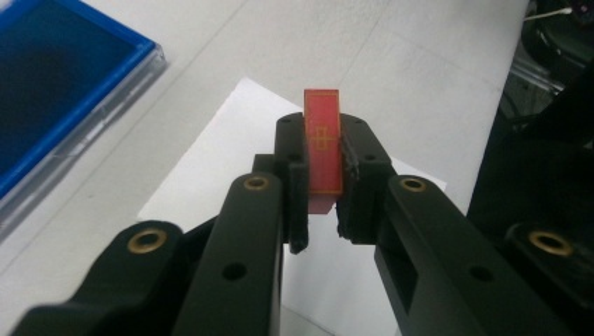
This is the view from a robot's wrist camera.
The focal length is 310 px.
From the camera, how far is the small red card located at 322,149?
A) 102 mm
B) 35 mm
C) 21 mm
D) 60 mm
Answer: A
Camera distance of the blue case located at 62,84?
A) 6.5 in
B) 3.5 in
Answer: A
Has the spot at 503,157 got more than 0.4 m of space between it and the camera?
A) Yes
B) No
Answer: B
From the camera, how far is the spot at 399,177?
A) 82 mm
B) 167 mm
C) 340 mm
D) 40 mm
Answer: A
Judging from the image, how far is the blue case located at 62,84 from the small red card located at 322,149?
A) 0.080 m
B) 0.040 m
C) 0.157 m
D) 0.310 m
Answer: C
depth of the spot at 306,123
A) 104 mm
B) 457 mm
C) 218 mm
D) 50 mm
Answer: A
